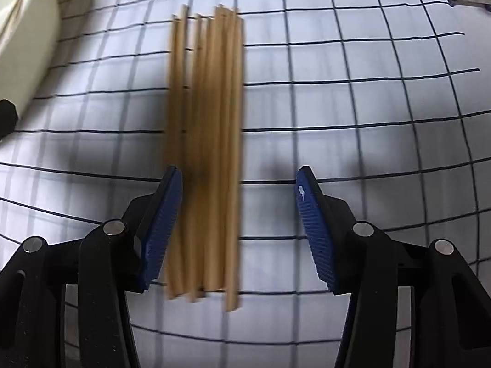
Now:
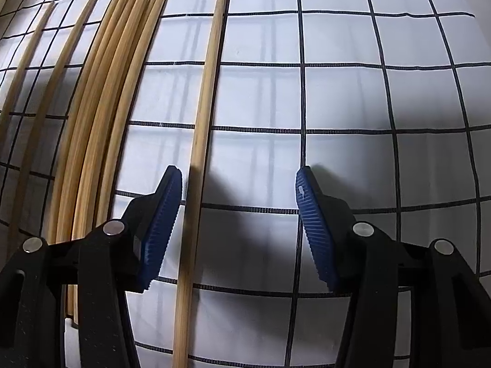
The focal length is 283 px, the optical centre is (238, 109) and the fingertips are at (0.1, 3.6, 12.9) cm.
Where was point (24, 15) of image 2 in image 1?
[89, 42]
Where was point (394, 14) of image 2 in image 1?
[406, 38]
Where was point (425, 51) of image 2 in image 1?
[428, 64]
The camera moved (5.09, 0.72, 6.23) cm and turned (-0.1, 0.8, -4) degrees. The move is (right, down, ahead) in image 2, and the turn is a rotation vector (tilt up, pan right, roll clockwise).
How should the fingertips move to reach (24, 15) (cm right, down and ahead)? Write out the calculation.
In image 1: (89, 42)
Lens distortion: too large to triangulate
Depth ≈ 21.1 cm
Right of the camera ≈ -21.4 cm
Down from the camera ≈ -9.4 cm
From the fingertips = (right, down, depth) − fingertips = (-21.4, -9.4, 21.1) − (0.1, 3.6, 12.9) = (-21.5, -13.0, 8.2) cm
Between the fingers? no
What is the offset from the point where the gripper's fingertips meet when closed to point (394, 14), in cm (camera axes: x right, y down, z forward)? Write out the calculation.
In image 1: (406, 38)
Lens distortion: large, but it mostly cancels out here
Without the rotation = (406, 38) rotated by (0.1, -0.8, 4) degrees = (405, 50)
Shift in y = 50 − 14 = 36 px
Pixels from centre = 50 − 109 = -59 px
Depth = (focal length × move down − pixels from centre × move ahead) / shift = (283 × 0.72 − (-59) × 6.23) / 36 = (203.76 − (-367.57)) / 36 = 571.33 / 36 = 15.9 cm
Right of the camera ≈ 10.3 cm
Down from the camera ≈ -6.3 cm
From the fingertips = (right, down, depth) − fingertips = (10.3, -6.3, 15.9) − (0.1, 3.6, 12.9) = (10.2, -9.9, 3.0) cm
Between the fingers? no
